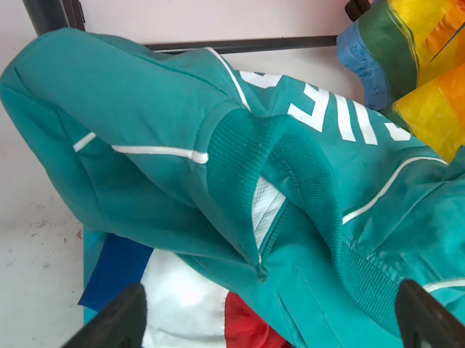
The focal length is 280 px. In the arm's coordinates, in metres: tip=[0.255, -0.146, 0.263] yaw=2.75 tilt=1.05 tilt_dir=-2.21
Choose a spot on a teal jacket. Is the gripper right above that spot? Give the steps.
Teal jacket: pixel (245, 171)
Spot straight below the gripper: (191, 309)
Gap right in the picture ≈ -0.008 m, ignoring height (the point only appears right of the landing spot because of the viewpoint)
Gap up in the picture ≈ 0.048 m
Picture right, in the arm's axes = (cos(yaw), sin(yaw)) = (cos(2.75), sin(2.75)) = (-0.924, 0.382)
Picture up, in the arm's axes = (-sin(yaw), cos(yaw)) = (-0.382, -0.924)
Move = gap right * picture right + gap up * picture up = -0.008 * (-0.924, 0.382) + 0.048 * (-0.382, -0.924) = (-0.011, -0.047) m
New position = tip + move = (0.255, -0.146) + (-0.011, -0.047) = (0.244, -0.193) m
Length of the move = sqrt((-0.011)^2 + (-0.047)^2) = 0.048 m
Lined up (within 0.02 m)? 0.048 >= 0.02, so no
